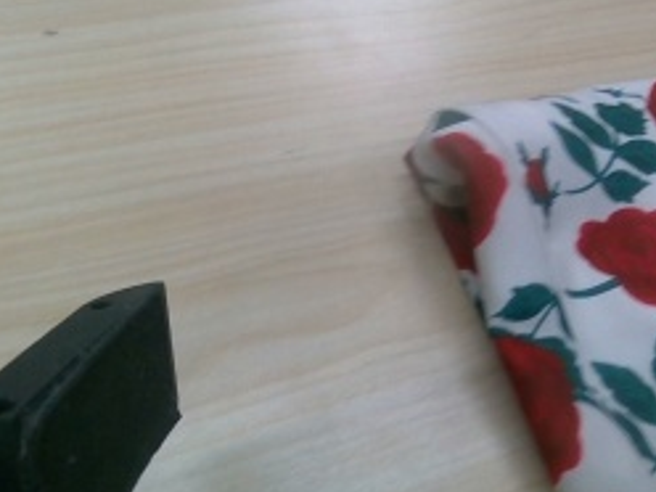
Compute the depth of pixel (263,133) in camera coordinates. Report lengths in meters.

0.184m.

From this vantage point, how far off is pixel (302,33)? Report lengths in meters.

0.213m.

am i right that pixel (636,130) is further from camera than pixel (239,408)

Yes.

